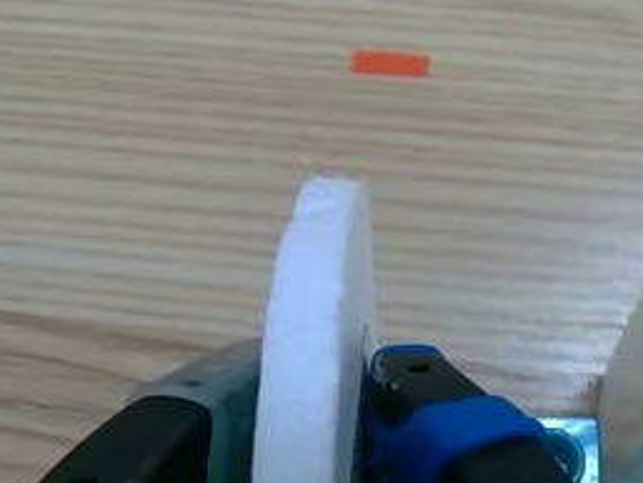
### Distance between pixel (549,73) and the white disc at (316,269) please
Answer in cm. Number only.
12.9

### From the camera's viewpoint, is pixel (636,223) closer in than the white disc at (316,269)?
No

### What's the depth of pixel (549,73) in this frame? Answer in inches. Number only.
8.0

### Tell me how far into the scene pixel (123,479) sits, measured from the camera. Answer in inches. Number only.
3.5

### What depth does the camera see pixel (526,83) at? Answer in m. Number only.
0.203

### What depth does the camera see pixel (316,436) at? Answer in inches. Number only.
3.2

